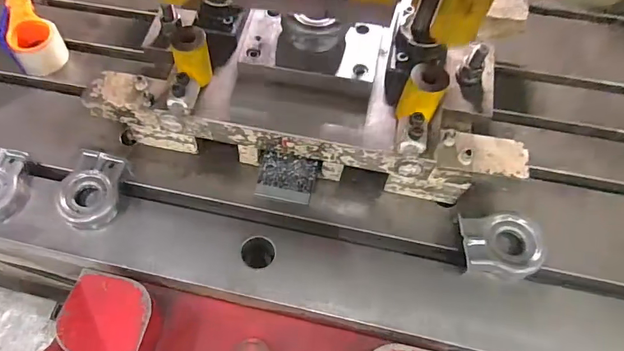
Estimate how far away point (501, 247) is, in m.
0.58
